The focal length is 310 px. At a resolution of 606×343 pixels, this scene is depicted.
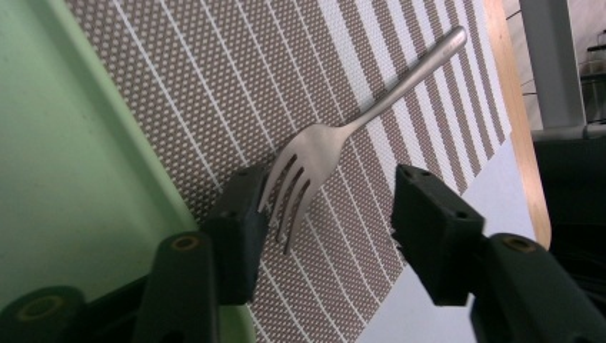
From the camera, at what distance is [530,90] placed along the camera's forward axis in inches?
97.35

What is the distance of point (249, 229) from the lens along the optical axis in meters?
0.070

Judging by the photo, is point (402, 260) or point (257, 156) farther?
point (402, 260)

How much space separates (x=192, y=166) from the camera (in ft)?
0.317

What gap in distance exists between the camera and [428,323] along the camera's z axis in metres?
0.175

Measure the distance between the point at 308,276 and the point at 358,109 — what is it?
0.247ft

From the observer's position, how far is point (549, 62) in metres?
1.568

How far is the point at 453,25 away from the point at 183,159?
18.5cm

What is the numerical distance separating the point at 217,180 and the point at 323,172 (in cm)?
4.3

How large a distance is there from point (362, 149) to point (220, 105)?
6.8cm

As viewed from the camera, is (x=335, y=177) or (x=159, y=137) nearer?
(x=159, y=137)

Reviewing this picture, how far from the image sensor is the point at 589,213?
2086mm

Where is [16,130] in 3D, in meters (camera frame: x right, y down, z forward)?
(-0.066, -0.009, 0.072)

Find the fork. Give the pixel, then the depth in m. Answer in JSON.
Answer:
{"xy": [336, 135], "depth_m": 0.128}

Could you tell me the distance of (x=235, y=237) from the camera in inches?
2.61

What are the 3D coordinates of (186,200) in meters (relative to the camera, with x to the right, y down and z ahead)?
(-0.036, 0.009, 0.096)

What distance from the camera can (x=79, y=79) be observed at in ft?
0.248

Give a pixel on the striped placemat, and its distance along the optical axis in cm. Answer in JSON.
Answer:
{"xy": [215, 86], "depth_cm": 10.1}

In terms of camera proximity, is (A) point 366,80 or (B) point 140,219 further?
(A) point 366,80
